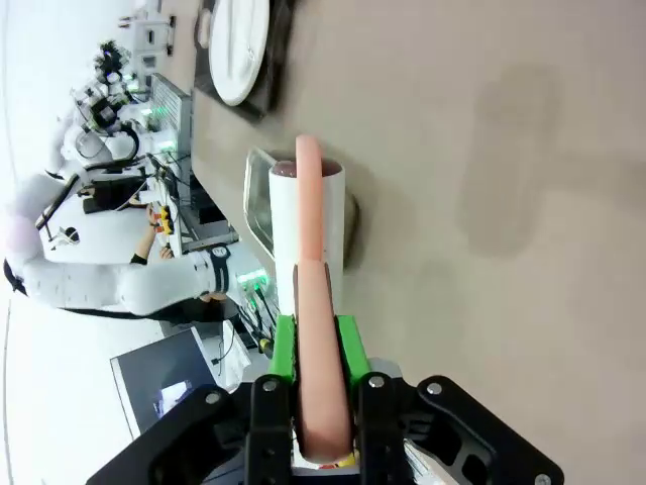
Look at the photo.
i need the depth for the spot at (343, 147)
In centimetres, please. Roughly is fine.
40 cm

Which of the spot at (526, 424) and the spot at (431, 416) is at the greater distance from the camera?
The spot at (526, 424)

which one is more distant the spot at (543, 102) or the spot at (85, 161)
The spot at (85, 161)

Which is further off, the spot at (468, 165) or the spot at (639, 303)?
The spot at (468, 165)

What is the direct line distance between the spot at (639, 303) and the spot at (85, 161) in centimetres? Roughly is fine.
115 cm

